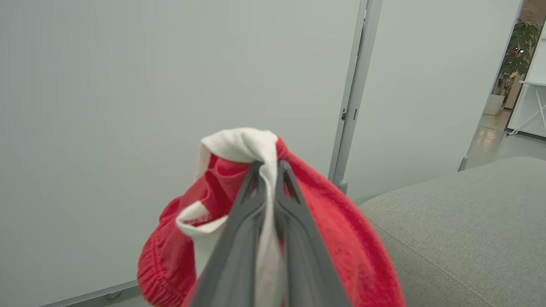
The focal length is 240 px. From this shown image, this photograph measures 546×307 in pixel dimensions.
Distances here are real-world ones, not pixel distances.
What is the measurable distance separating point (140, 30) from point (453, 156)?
1453 millimetres

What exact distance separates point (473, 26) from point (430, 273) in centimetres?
101.6

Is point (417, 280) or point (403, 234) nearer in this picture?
point (417, 280)

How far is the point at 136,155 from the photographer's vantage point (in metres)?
0.483

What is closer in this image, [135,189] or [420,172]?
[135,189]

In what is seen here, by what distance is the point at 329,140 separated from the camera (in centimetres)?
76.5

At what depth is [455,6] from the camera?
830 millimetres

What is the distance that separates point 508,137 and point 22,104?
14.388 ft

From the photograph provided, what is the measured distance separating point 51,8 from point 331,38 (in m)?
0.571

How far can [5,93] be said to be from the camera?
342mm

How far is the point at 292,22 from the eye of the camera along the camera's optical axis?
54.9 centimetres

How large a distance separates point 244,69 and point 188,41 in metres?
0.131

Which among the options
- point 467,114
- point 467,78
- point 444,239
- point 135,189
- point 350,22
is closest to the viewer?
point 444,239

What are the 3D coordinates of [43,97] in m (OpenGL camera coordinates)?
(-0.378, 0.093, -0.370)

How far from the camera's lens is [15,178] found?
387 mm

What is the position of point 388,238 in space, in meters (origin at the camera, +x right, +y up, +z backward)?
(0.222, -0.163, -0.469)

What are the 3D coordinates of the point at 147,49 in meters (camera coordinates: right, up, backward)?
(-0.225, 0.188, -0.423)

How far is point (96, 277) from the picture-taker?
53.0 cm

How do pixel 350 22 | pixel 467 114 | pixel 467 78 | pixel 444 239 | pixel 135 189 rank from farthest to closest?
pixel 467 114, pixel 467 78, pixel 350 22, pixel 135 189, pixel 444 239

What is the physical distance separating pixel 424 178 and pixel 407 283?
3.042 feet

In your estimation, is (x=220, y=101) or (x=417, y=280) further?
(x=220, y=101)

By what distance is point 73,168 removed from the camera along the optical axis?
0.431 metres

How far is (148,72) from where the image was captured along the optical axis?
0.439 m
